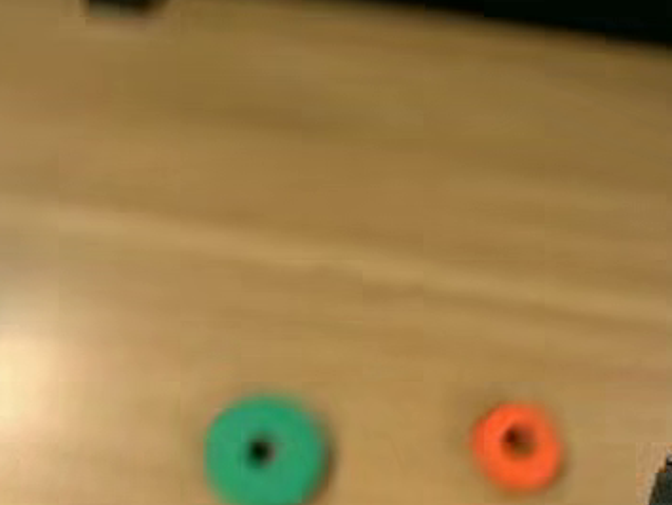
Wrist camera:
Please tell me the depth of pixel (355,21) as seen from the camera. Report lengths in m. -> 0.562
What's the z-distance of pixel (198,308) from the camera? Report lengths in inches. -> 16.3
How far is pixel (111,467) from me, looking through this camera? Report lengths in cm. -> 36.1
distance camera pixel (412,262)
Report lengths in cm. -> 44.6
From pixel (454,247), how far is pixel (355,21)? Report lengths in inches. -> 8.3
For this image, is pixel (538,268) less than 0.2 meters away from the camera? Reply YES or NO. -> NO.
